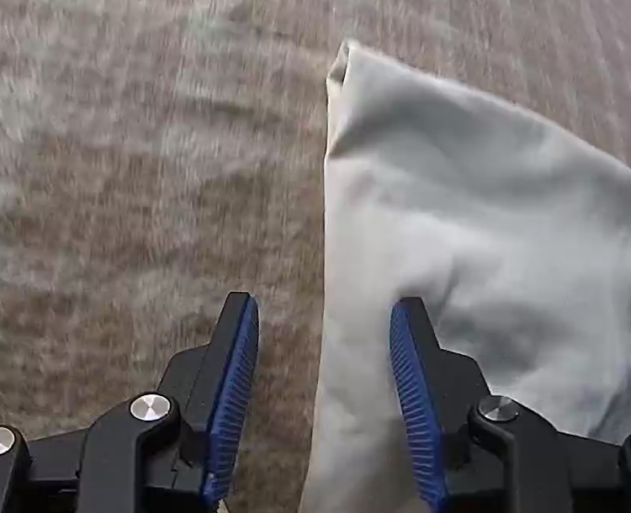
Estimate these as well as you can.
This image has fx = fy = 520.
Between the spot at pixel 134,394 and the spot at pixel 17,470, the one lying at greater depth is the spot at pixel 134,394.
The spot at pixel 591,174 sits 215 mm from the camera.
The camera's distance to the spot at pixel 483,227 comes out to 183 mm.
